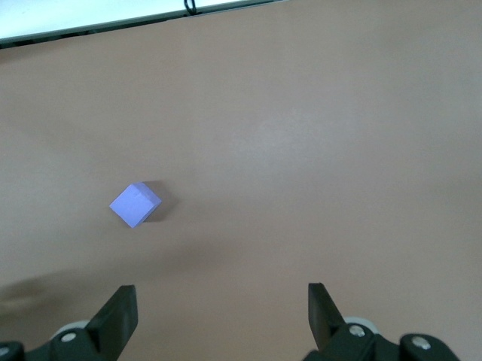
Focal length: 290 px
Let me know the depth of the purple block. [centimeters] Digits only.
Answer:
52.8
I'm curious how wide the purple block is. [centimeters] Digits only.
Answer:
7.3
